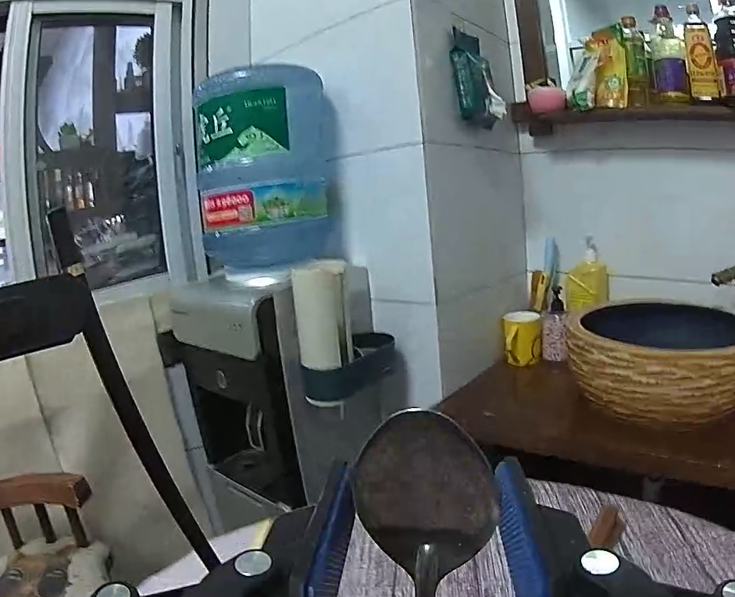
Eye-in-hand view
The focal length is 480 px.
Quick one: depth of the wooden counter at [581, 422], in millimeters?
713 mm

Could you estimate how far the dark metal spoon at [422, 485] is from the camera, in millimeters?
111 mm

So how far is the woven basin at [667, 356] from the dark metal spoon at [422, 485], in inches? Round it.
25 in

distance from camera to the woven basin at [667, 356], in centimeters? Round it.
58 cm

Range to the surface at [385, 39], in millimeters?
825 mm

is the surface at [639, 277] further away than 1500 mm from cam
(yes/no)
No

